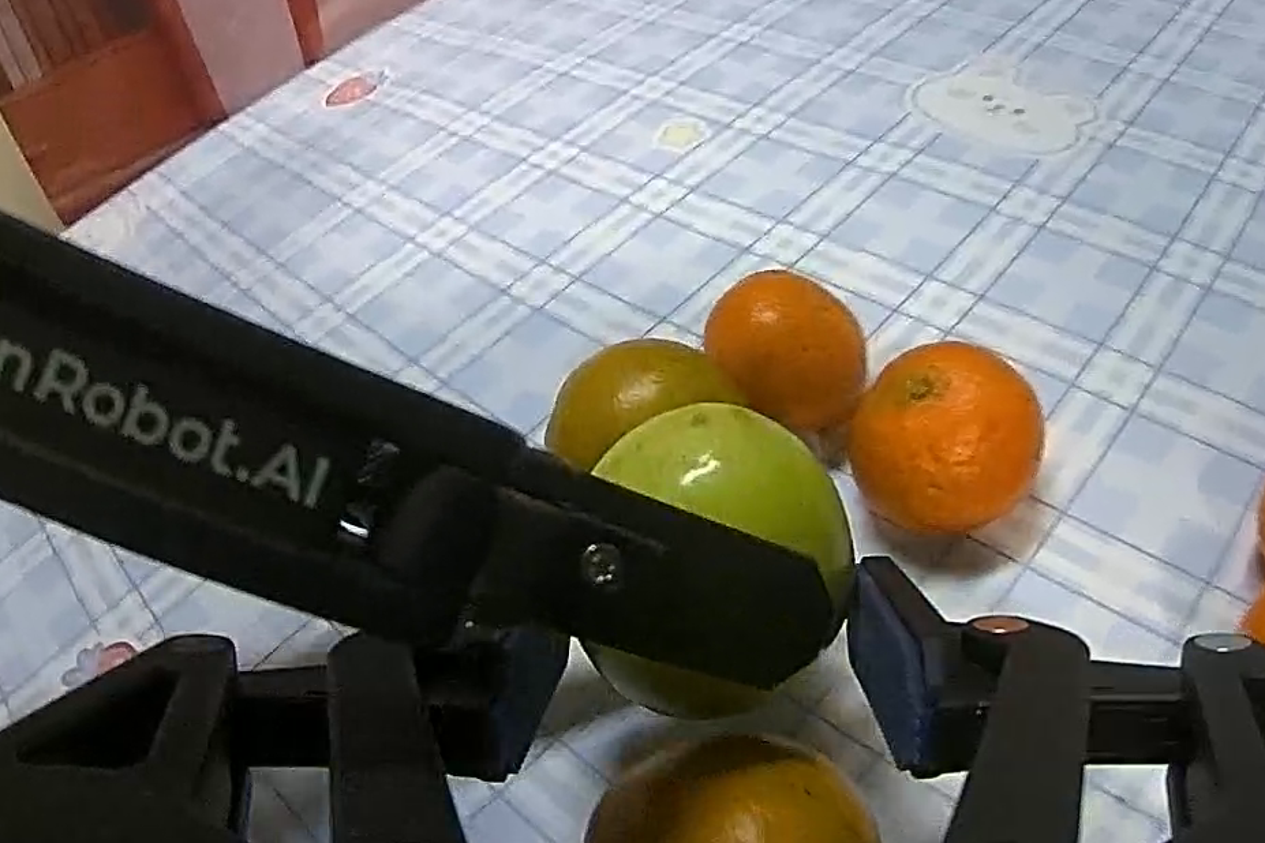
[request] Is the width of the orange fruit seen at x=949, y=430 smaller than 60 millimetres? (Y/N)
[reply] Y
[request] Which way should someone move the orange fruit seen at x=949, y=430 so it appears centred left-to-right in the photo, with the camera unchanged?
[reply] left
